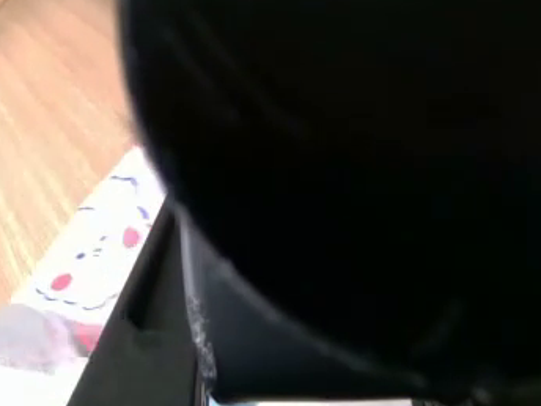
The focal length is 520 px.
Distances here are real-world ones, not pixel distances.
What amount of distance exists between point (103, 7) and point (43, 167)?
0.603ft

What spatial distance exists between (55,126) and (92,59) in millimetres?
74

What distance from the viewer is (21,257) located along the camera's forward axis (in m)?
0.385

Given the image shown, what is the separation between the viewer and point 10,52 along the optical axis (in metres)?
0.544

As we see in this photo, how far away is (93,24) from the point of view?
0.495 metres

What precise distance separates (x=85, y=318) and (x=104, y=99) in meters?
0.235

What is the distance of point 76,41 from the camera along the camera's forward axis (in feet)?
1.622

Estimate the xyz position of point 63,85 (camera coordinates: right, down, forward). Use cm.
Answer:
(-19.1, -10.9, 46.9)

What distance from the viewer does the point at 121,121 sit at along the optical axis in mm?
407

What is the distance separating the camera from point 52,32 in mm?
523

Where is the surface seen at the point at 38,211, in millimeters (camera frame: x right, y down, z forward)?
(-184, 7, 401)

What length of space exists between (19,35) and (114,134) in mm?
251

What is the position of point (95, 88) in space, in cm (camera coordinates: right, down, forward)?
(-15.3, -10.0, 44.3)

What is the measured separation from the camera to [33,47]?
0.527 metres

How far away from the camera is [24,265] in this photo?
0.381m

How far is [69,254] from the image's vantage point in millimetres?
249
